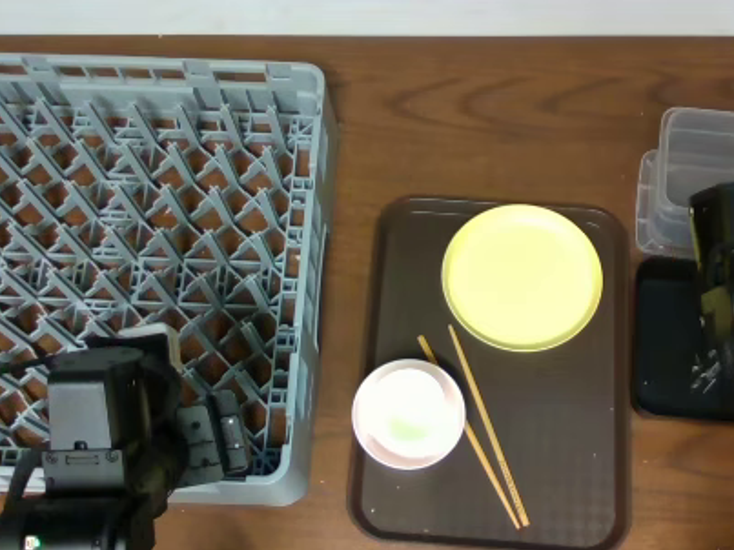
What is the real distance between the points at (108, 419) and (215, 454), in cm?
14.2
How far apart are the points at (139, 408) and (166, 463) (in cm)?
6.7
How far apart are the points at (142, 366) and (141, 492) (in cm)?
8.2
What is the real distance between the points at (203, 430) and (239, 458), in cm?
4.2
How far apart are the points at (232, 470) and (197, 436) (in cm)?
4.6
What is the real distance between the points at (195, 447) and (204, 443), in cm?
0.8
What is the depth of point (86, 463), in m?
0.52
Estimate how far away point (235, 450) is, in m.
0.67
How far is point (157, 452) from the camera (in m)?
0.59
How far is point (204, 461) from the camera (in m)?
0.65
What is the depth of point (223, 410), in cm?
66.6
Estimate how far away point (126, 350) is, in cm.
55.9
